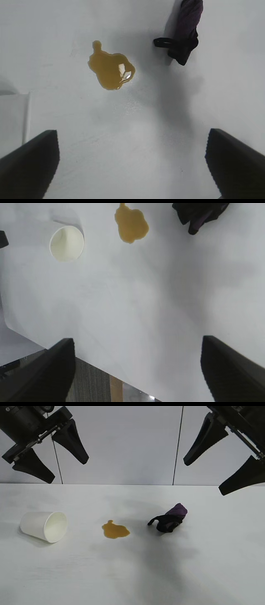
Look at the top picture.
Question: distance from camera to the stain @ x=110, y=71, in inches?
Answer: About 12 in.

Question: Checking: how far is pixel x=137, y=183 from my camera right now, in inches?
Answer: About 14 in.

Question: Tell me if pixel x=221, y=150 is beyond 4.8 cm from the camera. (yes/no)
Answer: Yes.

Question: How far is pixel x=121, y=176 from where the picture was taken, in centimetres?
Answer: About 34 cm.

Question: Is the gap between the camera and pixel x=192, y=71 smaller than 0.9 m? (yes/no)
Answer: Yes.

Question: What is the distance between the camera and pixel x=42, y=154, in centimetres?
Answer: About 10 cm.

